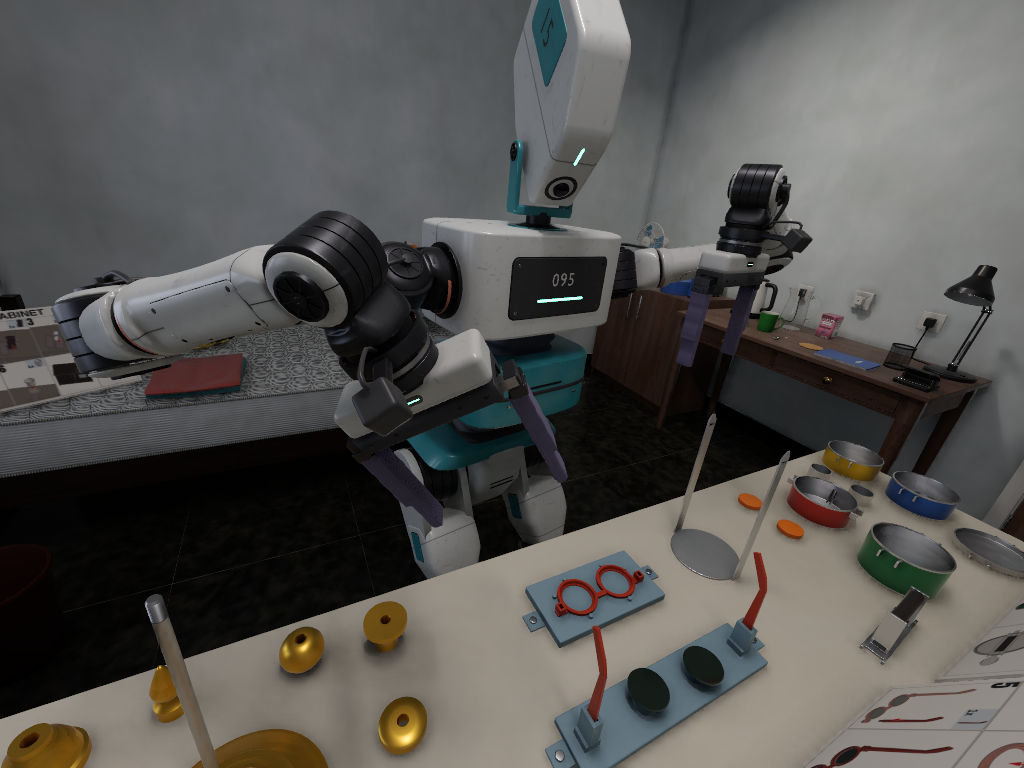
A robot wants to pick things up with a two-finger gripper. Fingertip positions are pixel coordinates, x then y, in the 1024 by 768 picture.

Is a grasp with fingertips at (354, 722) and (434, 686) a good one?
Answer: No

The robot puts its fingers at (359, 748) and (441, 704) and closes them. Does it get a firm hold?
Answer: Yes

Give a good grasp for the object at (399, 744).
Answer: [[365, 736], [436, 719]]

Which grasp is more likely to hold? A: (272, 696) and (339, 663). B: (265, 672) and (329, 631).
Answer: B

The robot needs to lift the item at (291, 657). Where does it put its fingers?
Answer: [[269, 672], [335, 644]]

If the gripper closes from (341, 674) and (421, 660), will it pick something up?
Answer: No

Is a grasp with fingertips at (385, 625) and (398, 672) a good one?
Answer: No

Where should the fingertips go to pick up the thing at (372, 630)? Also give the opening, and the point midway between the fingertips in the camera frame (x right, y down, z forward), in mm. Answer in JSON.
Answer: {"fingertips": [[355, 643], [415, 630]], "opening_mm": 69, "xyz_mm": [-152, 305, 516]}

